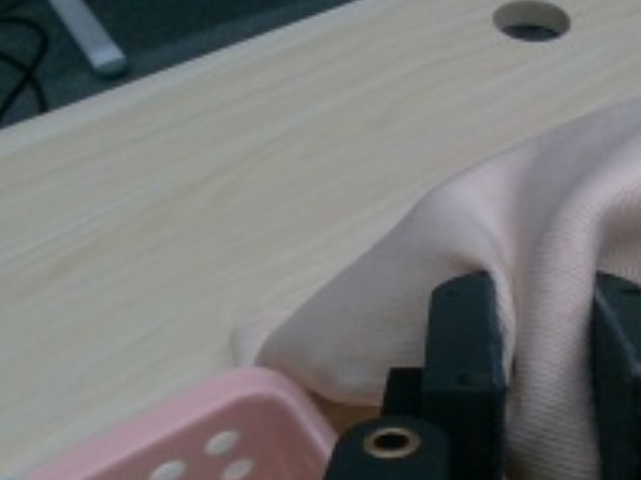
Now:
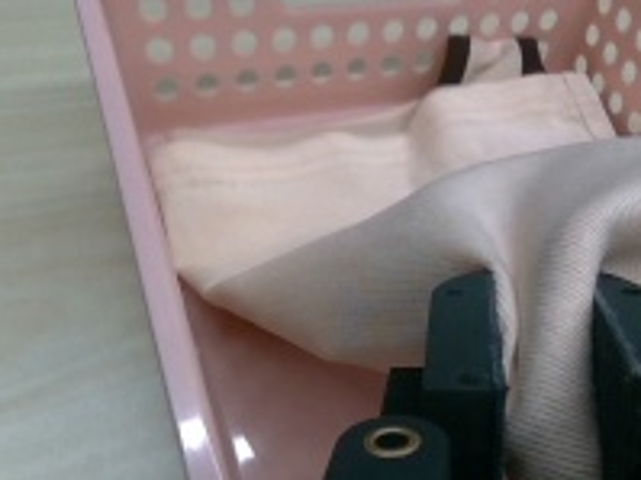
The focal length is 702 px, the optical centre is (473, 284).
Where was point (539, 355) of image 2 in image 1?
moved
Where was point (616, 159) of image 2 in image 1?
moved
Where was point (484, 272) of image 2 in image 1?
moved
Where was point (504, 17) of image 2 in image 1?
out of view
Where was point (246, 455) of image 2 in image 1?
out of view
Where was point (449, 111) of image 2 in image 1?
out of view
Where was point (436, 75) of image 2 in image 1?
out of view
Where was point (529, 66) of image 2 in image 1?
out of view
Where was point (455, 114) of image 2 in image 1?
out of view
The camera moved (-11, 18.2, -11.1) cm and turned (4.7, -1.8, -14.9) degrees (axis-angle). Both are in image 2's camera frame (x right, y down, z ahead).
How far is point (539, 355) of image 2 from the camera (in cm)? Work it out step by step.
In image 1: it moved, so can't triangulate
Depth ≈ 9.4 cm
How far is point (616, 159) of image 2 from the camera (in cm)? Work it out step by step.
In image 1: it moved, so can't triangulate
Depth ≈ 12.4 cm
